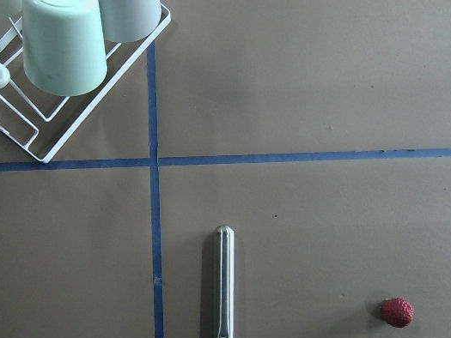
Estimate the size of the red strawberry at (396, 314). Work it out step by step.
Physical size: about 3.0 cm
Edge pixels: (396, 298), (396, 327)
Apparent size = 327 - 298 = 29 px
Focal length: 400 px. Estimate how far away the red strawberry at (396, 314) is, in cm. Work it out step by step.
Distance from the camera = focal length * physical size / apparent size = 400 * 3.0 / 29 = 41.4 cm
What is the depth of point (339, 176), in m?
0.457
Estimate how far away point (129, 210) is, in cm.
44.9
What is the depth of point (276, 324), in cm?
44.1
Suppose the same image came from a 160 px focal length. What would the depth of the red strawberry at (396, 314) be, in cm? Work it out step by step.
Distance from the camera = focal length * physical size / apparent size = 160 * 3.0 / 29 = 16.6 cm
